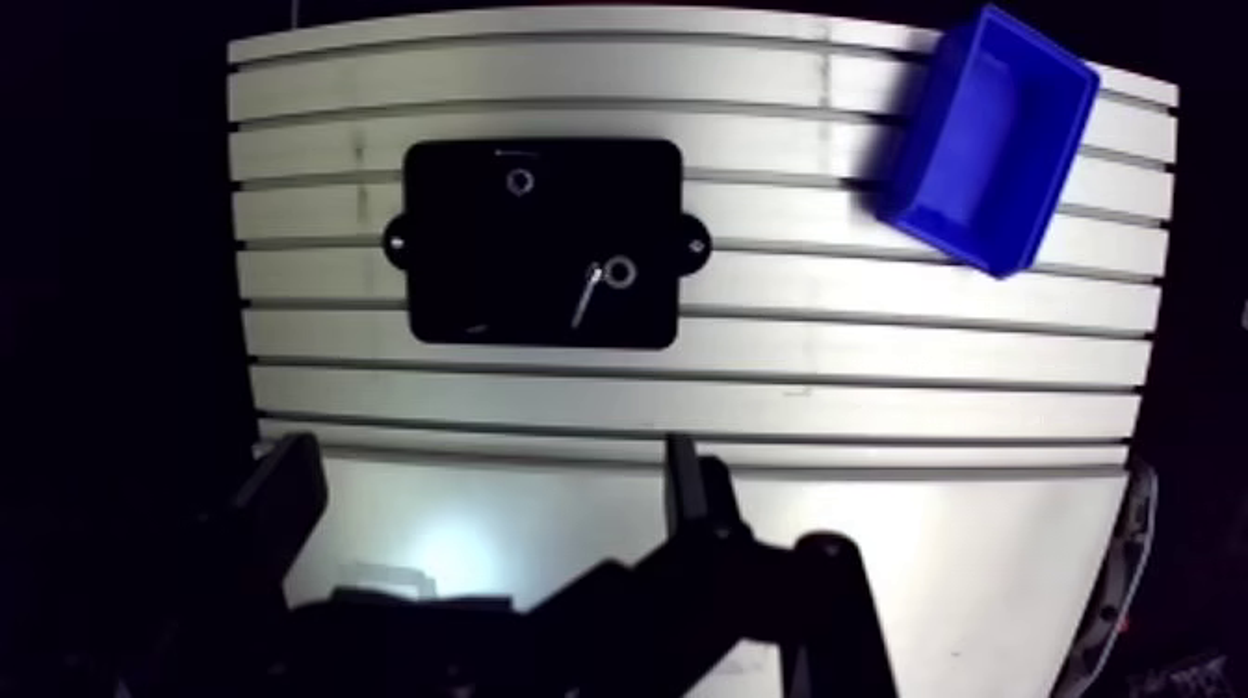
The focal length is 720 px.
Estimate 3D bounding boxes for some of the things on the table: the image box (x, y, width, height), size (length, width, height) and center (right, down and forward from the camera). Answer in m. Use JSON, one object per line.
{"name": "blue plastic bin", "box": [877, 6, 222, 272], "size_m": [0.176, 0.113, 0.074], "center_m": [0.255, -0.150, 0.441]}

